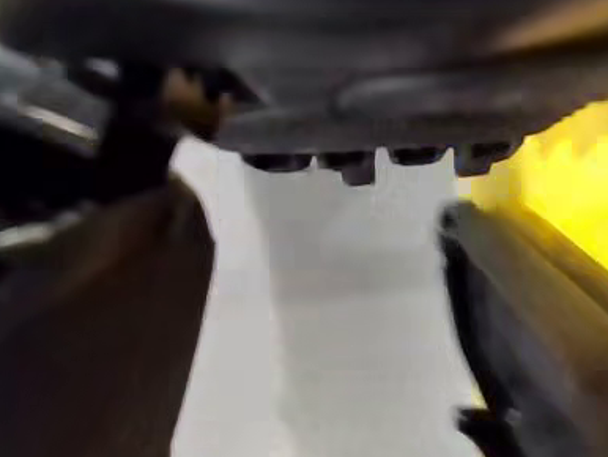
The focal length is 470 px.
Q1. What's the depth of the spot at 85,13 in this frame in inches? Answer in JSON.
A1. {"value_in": 2.0}

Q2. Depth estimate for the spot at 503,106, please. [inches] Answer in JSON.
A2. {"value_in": 2.5}

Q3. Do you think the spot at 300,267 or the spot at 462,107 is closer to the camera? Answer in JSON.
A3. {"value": "spot at 462,107"}

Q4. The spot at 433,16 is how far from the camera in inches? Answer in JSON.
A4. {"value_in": 2.0}

